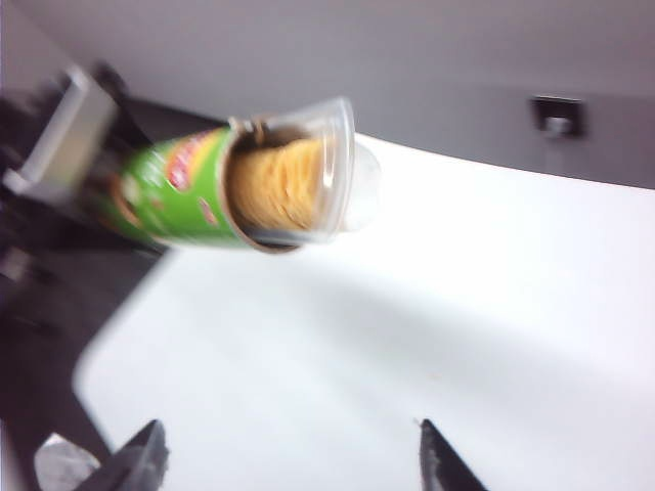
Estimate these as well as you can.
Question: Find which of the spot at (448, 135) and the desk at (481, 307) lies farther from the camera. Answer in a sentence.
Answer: My answer is the spot at (448, 135).

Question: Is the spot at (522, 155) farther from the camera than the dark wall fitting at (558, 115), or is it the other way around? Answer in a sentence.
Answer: The spot at (522, 155) sits farther back.

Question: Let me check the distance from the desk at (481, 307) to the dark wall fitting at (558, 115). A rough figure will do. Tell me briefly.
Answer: Estimated: 63 cm.

